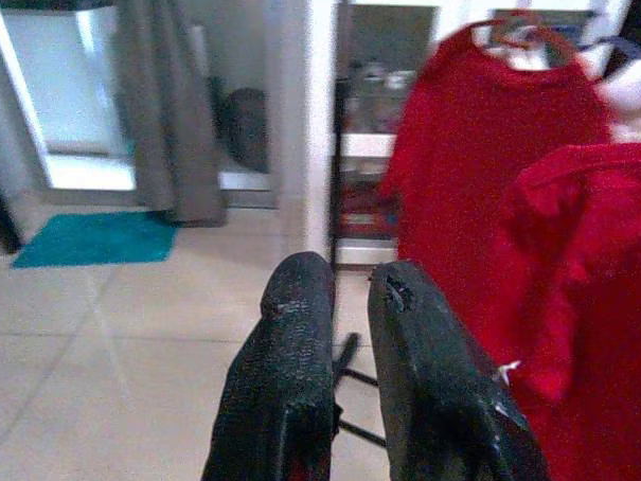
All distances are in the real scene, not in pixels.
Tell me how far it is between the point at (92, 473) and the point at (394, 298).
Approx. 100.6 centimeters
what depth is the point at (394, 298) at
Approx. 7.6 centimeters
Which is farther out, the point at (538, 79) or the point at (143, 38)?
The point at (143, 38)
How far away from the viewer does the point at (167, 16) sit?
Approx. 115.8 centimeters
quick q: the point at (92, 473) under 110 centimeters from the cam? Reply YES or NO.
YES
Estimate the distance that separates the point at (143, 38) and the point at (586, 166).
Approx. 121.7 centimeters
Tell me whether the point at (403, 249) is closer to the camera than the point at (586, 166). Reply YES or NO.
NO
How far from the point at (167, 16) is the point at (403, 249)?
Approx. 90.6 centimeters
